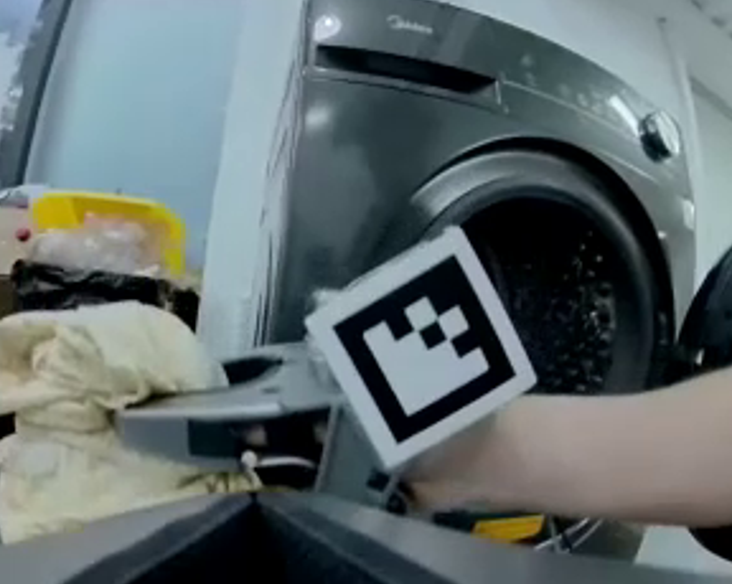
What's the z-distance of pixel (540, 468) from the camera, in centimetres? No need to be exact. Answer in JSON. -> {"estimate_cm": 17}
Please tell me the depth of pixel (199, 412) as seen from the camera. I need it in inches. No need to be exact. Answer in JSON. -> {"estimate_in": 6}
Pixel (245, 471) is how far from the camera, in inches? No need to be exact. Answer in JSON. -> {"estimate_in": 6}
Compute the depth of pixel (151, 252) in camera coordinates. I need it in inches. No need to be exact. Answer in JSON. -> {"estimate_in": 32}
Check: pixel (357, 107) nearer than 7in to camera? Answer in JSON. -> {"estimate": false}
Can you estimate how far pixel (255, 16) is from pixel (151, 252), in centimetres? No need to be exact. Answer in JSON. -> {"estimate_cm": 98}
